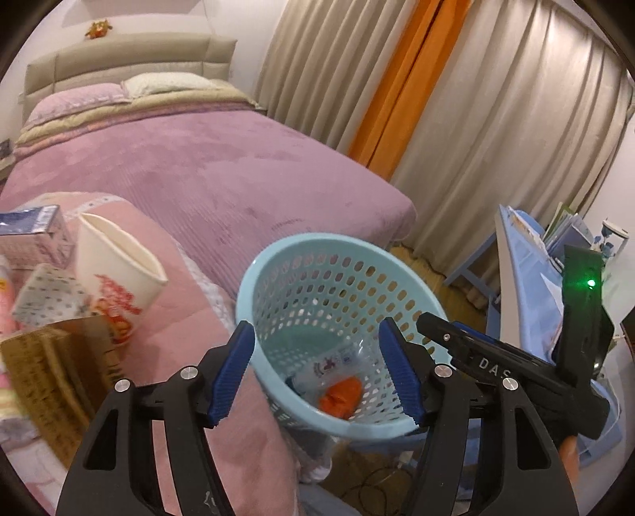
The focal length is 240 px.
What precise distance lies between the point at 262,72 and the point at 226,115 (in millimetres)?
1235

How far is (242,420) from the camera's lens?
135 mm

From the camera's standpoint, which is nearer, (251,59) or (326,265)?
(326,265)

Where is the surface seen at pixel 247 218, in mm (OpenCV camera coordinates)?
(-176, -114, 589)

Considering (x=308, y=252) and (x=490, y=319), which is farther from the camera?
(x=490, y=319)

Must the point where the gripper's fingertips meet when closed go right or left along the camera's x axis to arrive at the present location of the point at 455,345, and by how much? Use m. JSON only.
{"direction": "right", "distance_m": 0.091}

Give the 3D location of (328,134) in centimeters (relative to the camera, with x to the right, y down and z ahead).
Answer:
(8.4, -107.4, 182.8)

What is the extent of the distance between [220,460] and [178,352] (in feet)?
0.27

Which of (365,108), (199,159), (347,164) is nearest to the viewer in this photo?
(199,159)

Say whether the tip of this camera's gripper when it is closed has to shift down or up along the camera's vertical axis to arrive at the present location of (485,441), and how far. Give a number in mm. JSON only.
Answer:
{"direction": "down", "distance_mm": 23}

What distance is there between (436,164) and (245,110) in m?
1.41

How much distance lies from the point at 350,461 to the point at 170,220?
95.8cm

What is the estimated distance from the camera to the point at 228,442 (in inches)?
4.71

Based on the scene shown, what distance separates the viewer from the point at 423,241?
5.400 feet

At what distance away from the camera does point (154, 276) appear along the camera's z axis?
11.0 centimetres

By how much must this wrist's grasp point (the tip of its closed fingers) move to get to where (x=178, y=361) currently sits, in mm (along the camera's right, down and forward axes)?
(-100, 35, 13)

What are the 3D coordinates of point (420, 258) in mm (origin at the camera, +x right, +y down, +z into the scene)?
(784, -36, 1753)

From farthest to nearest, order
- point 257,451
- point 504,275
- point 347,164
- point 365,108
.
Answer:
point 365,108, point 347,164, point 504,275, point 257,451

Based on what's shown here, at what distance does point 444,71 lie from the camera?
1108mm

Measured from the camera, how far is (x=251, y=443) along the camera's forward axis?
0.413 feet

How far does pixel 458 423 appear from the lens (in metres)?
0.05

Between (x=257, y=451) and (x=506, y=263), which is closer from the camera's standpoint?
(x=257, y=451)

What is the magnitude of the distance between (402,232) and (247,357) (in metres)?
1.23

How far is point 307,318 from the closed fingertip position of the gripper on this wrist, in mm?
316

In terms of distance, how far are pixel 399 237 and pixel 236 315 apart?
1.17m

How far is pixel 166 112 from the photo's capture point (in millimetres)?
1045

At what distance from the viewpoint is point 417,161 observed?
1470 mm
